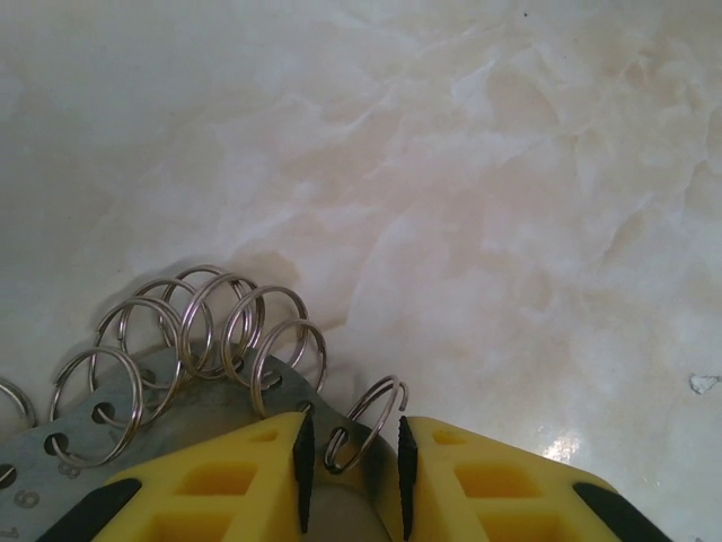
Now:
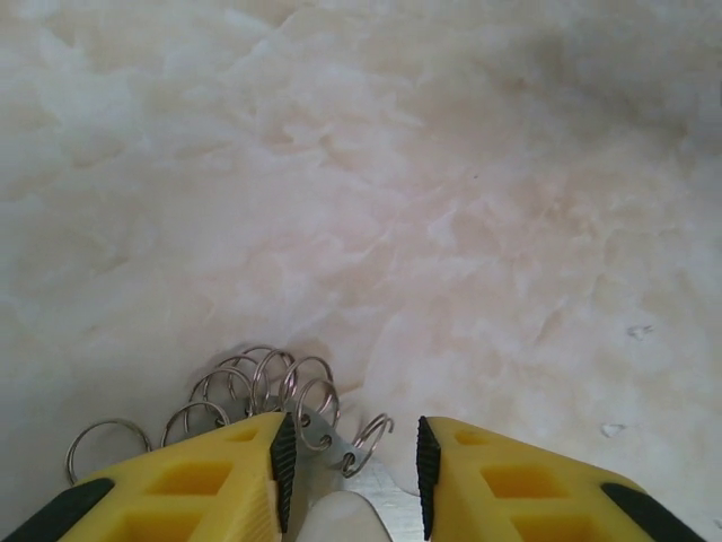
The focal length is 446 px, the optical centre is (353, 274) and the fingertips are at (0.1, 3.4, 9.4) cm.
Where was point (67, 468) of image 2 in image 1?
out of view
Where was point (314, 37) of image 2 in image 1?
out of view
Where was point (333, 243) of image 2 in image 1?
[305, 109]
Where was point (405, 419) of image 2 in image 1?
[411, 373]
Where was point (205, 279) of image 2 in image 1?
[102, 162]
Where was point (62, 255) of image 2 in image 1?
out of view
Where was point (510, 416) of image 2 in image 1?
[562, 365]
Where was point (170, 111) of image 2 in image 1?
out of view
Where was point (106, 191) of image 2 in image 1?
out of view
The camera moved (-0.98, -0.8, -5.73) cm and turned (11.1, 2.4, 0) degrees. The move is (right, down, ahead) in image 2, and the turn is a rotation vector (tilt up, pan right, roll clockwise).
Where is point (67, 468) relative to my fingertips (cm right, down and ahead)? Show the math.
Match in image 1: out of view, so can't triangulate
Depth by eye: about 12.7 cm
Right of the camera: about -8.3 cm
Down from the camera: about 5.6 cm
Offset = (right, down, depth) - fingertips = (-8.3, 5.6, 12.7) - (0.1, 3.4, 9.4) = (-8.4, 2.2, 3.3) cm
Between the fingers? no
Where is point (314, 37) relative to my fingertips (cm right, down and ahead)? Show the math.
Match in image 1: out of view, so can't triangulate
Depth by eye: about 23.2 cm
Right of the camera: about -2.1 cm
Down from the camera: about -12.5 cm
Offset = (right, down, depth) - fingertips = (-2.1, -12.5, 23.2) - (0.1, 3.4, 9.4) = (-2.2, -15.9, 13.8) cm
Between the fingers? no
